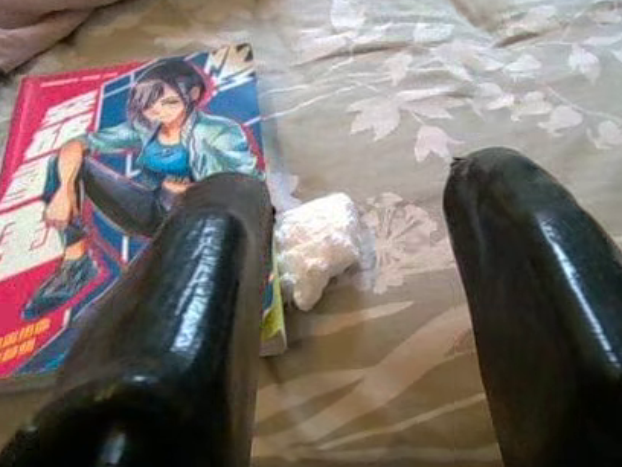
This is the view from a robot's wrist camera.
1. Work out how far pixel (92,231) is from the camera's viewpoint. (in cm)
That's 30.4 cm.
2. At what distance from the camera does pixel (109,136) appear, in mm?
Somewhere near 342 mm.
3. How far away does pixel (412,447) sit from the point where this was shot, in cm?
Close to 28.2 cm.
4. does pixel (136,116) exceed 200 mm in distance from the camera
Yes
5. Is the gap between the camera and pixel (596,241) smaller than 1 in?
No
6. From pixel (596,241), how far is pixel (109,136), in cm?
About 31.3 cm apart.
